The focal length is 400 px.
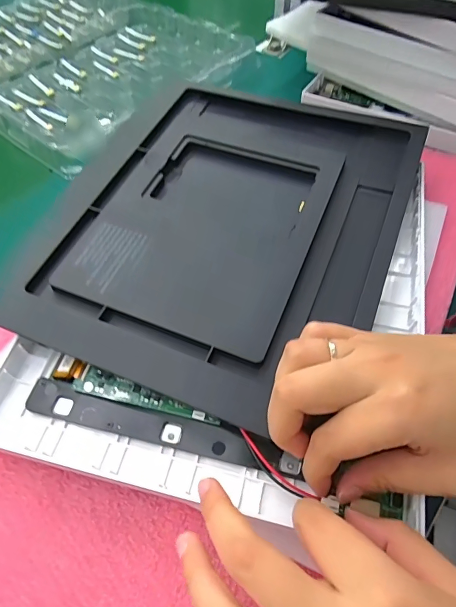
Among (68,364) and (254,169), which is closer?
(68,364)

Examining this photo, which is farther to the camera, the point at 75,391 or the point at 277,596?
the point at 75,391

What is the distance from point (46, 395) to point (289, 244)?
197 mm

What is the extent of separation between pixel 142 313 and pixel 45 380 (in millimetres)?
74

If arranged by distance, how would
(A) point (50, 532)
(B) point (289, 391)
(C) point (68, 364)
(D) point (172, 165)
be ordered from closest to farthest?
(B) point (289, 391), (A) point (50, 532), (C) point (68, 364), (D) point (172, 165)

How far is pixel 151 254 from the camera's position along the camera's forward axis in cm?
28.9

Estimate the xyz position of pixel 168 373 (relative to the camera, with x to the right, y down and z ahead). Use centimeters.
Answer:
(-3.5, 4.2, 23.3)

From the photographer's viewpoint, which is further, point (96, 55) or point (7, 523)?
point (96, 55)

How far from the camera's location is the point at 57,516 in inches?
8.66

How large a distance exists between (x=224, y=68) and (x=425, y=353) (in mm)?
457

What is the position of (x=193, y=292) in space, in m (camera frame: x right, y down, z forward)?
(-0.024, -0.007, 0.283)

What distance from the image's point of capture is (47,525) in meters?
0.22

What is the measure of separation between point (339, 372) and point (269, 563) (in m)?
0.09

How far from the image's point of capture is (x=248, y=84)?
52.7 centimetres

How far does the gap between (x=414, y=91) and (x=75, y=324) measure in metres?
0.38

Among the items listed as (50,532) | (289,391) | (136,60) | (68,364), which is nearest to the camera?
(289,391)

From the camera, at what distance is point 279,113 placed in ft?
1.25

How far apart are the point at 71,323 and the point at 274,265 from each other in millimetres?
145

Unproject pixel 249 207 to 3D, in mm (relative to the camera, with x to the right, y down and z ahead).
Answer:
(17, -76, 332)

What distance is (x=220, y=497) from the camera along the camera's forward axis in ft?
0.57

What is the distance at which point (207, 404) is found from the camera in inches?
8.84

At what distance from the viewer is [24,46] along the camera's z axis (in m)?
0.61

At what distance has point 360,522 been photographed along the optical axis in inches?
7.20
